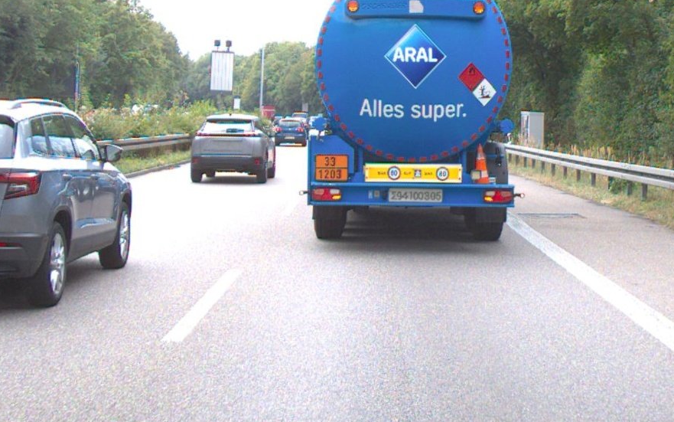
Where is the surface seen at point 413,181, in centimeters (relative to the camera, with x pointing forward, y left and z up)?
(1375, -85, 31)

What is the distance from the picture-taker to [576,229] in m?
18.0

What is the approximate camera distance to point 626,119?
37.8m

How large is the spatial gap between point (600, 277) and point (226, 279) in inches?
148

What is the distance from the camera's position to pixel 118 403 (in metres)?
6.89

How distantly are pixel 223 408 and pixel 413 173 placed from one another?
7289 millimetres

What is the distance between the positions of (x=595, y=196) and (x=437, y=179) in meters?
10.1

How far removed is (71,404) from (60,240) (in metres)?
3.50

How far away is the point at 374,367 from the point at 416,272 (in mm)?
5083

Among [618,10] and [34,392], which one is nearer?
[34,392]

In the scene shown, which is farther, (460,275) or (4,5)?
(4,5)

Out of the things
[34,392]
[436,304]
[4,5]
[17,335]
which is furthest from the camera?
[4,5]

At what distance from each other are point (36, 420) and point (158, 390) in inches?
36.6

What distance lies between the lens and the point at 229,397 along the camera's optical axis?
23.1 ft

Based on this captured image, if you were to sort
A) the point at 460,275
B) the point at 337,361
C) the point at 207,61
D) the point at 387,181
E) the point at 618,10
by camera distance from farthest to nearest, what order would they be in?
the point at 207,61, the point at 618,10, the point at 387,181, the point at 460,275, the point at 337,361

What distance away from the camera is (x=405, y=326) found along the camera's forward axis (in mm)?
9477

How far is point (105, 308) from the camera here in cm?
1031

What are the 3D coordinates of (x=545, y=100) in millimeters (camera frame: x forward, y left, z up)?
(55270, -9398, 4738)

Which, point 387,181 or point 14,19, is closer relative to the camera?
point 387,181

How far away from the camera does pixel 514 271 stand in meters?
13.1

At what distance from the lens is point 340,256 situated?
14.4 m

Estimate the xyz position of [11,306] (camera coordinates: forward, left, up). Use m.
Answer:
(8.85, 2.27, -0.63)

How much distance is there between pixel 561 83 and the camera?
173 feet
